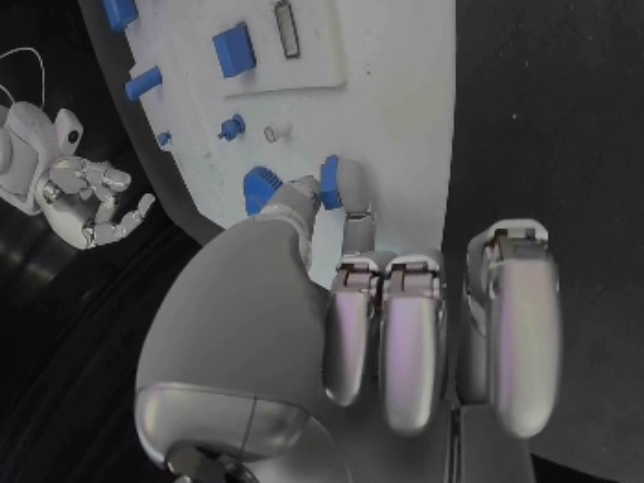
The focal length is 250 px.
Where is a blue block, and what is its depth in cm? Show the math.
Position in the image: (235, 52)
Edges: (228, 30), (242, 72)
Size in pixels = sqrt((242 - 228)^2 + (72 - 30)^2) = 44 px
Actual size ≈ 2.1 cm
Distance = focal length * actual size / size in pixels = 250 * 2.1 / 44 = 11.9 cm
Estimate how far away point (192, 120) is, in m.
0.218
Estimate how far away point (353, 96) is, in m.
0.115
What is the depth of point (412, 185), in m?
0.121
